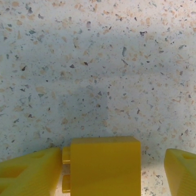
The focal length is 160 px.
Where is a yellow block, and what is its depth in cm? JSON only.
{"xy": [104, 161], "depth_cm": 8.3}
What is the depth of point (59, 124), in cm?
9.6
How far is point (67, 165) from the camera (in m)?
0.096
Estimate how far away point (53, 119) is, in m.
0.096
